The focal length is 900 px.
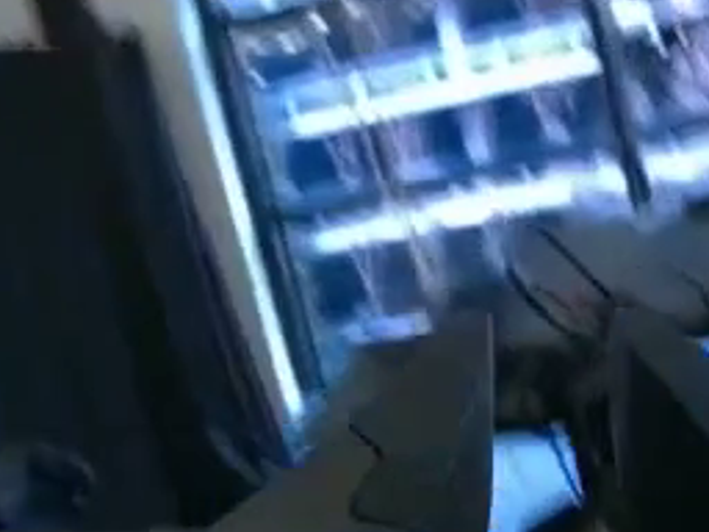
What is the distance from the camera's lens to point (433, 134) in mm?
3665

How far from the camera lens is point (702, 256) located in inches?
48.96

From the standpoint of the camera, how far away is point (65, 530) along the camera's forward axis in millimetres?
1103

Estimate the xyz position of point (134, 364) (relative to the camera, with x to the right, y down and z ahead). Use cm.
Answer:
(-16.9, 7.6, 74.3)

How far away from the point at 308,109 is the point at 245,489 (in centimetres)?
312.5

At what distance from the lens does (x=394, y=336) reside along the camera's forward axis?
1.514 meters

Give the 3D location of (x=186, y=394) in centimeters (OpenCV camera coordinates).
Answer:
(-12.8, 10.0, 74.1)

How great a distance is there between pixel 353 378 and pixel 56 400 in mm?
2149

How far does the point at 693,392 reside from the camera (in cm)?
7.9

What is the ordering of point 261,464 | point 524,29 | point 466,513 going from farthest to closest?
point 524,29
point 261,464
point 466,513

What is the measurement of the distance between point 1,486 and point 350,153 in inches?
115.82

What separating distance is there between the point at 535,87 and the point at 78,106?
300.9 cm

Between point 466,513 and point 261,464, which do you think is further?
point 261,464

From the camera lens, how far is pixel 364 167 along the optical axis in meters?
3.773

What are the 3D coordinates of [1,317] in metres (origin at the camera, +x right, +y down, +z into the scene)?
(-1.159, 0.163, 3.190)

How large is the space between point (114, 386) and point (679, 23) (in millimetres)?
2484

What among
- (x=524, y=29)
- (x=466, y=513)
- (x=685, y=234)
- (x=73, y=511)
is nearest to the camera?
(x=466, y=513)

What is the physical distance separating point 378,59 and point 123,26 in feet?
3.278

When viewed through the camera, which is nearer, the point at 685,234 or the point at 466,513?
the point at 466,513

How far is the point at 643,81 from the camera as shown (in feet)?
11.085

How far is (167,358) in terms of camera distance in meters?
0.738

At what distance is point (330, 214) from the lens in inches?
152.27
